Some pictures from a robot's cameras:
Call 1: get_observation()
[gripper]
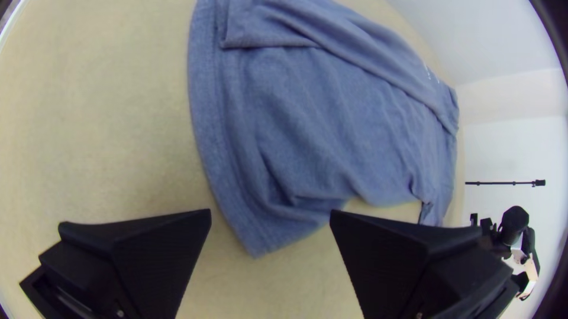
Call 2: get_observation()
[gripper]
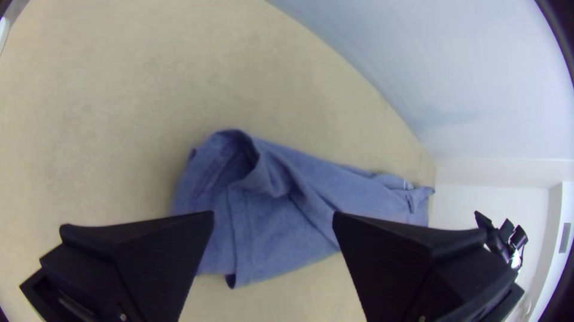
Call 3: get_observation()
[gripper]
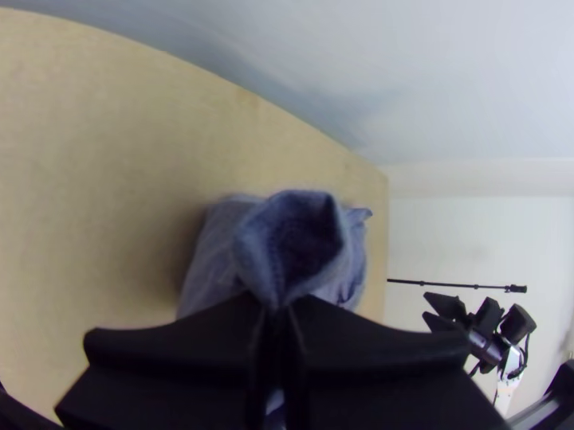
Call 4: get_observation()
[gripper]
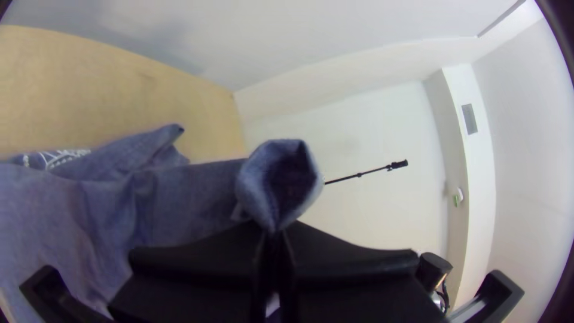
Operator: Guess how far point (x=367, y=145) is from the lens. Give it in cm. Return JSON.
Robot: {"answer_cm": 160}
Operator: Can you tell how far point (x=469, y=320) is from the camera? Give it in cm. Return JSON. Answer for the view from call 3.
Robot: {"answer_cm": 39}
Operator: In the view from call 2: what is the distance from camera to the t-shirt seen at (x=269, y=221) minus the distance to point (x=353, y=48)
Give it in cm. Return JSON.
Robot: {"answer_cm": -19}
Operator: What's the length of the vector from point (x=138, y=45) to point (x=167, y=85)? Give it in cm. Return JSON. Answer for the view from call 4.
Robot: {"answer_cm": 19}
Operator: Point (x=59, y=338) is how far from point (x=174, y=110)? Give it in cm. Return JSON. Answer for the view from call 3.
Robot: {"answer_cm": 26}
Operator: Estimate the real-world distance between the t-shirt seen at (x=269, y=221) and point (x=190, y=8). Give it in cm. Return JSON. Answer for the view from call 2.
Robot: {"answer_cm": 23}
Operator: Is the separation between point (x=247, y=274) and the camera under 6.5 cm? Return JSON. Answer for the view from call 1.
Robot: {"answer": false}
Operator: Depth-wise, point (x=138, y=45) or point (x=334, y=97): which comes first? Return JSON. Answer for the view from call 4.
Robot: {"answer": "point (x=138, y=45)"}
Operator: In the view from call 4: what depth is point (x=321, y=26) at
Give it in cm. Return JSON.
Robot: {"answer_cm": 49}
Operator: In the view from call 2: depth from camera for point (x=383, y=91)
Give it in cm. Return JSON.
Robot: {"answer_cm": 51}
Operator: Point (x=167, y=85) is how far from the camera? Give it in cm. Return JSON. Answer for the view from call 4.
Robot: {"answer_cm": 28}
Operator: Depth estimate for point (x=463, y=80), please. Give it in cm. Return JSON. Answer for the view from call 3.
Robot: {"answer_cm": 43}
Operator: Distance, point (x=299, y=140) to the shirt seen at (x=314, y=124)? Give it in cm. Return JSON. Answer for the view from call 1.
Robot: {"answer_cm": 2}
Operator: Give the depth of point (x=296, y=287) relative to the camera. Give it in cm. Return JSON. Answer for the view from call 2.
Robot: {"answer_cm": 23}
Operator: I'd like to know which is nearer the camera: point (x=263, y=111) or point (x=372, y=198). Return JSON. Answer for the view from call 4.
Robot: {"answer": "point (x=263, y=111)"}
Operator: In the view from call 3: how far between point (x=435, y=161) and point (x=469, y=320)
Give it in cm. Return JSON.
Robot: {"answer_cm": 78}
